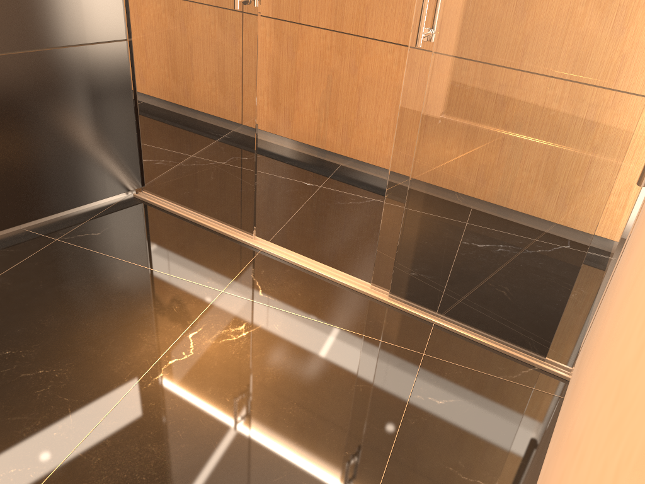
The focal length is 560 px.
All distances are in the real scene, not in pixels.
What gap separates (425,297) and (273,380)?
2.72 feet

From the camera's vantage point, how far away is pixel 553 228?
7.09ft

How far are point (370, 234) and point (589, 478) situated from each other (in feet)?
8.20

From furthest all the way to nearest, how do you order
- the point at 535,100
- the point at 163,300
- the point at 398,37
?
1. the point at 398,37
2. the point at 163,300
3. the point at 535,100

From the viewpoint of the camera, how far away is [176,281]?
9.04ft

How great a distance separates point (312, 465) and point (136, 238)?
1692 millimetres

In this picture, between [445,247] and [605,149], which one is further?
[445,247]

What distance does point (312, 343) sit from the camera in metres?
2.45

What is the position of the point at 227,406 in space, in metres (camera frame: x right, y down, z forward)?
(-0.36, 0.62, 2.11)

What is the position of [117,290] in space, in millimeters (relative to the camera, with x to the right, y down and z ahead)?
(-973, 232, 2652)

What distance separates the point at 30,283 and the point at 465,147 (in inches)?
81.6

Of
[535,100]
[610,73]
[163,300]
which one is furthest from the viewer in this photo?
[163,300]

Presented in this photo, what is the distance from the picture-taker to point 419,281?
2596 mm

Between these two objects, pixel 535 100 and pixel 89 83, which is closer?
pixel 535 100

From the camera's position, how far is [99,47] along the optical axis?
2.90m

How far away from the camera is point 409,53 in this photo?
2.21 m

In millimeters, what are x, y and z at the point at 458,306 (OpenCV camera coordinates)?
(617, 294, 2541)

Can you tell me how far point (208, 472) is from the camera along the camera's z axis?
1.87 meters

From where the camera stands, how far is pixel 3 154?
2.76 m

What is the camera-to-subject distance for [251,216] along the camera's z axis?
9.99 feet

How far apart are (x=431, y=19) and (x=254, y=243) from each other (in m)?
1.51

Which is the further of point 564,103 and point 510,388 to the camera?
point 510,388

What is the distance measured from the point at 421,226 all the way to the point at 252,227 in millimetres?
1023
